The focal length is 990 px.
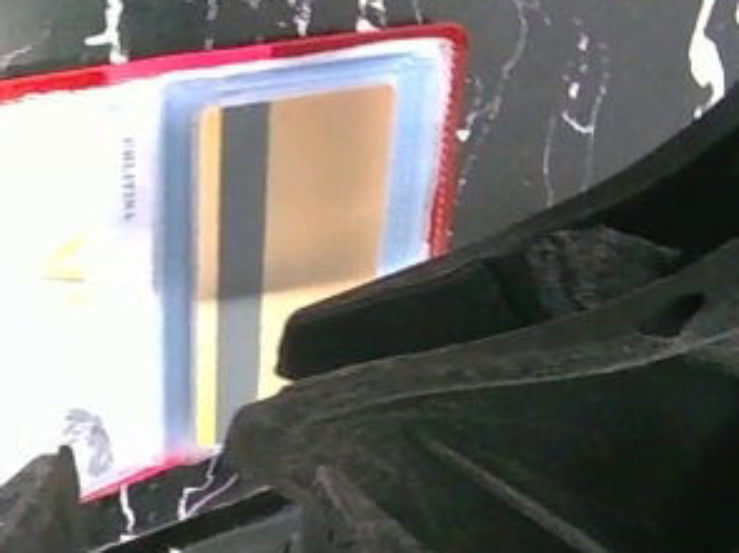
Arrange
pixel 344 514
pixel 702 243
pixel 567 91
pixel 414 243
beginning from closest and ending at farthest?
pixel 344 514
pixel 702 243
pixel 414 243
pixel 567 91

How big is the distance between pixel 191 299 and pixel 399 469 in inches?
3.07

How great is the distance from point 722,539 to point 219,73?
13.3cm

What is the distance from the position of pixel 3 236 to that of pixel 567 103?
180mm

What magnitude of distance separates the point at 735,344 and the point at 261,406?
7.4cm

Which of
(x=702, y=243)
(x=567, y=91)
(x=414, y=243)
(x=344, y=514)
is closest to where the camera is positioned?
(x=344, y=514)

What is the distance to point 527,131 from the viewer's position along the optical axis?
0.297 m

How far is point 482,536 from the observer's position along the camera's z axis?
0.546ft

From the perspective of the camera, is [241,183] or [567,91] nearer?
[241,183]

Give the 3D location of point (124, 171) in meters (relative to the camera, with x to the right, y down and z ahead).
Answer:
(-0.051, -0.022, 0.201)

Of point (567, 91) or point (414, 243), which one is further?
point (567, 91)

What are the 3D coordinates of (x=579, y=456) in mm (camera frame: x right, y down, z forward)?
(32, 28, 158)

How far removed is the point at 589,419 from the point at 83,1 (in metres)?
0.123

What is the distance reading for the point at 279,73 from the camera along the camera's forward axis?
0.731 feet

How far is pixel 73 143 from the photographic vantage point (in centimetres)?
19.1

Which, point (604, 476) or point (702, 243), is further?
point (702, 243)

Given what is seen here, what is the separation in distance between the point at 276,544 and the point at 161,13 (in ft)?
0.545

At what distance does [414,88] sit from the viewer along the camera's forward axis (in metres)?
0.248

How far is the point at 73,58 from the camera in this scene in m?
0.194

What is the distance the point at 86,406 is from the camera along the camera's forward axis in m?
0.212

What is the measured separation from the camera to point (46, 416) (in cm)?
20.5

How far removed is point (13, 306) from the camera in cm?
19.1

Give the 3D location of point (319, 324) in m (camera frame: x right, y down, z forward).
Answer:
(-0.011, 0.010, 0.202)
